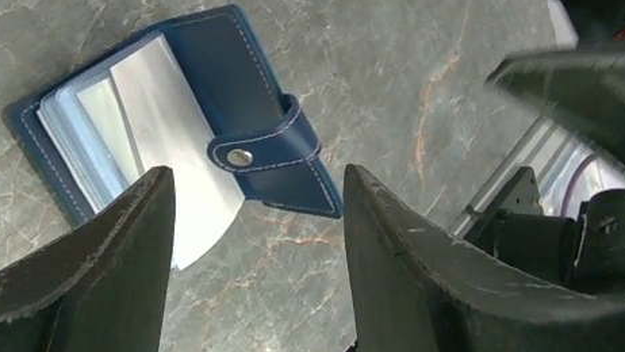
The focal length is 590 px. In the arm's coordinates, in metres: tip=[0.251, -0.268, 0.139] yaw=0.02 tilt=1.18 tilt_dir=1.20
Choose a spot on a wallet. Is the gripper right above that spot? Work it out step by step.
Wallet: at (210, 44)
Spot straight below the gripper: (51, 185)
Gap right in the picture ≈ 0.050 m
Gap up in the picture ≈ 0.060 m
Picture right, in the arm's axes = (cos(yaw), sin(yaw)) = (cos(0.02), sin(0.02)) = (1.000, 0.020)
Picture up, in the arm's axes = (-sin(yaw), cos(yaw)) = (-0.020, 1.000)
Move = gap right · picture right + gap up · picture up = 0.050 · (1.000, 0.020) + 0.060 · (-0.020, 1.000) = (0.049, 0.061) m
Goal = tip + move = (0.251, -0.268) + (0.049, 0.061) = (0.300, -0.207) m
Length of the move = √(0.049² + 0.061²) = 0.078 m
Lined up (within 0.02 m)? 0.078 ≥ 0.02, so no
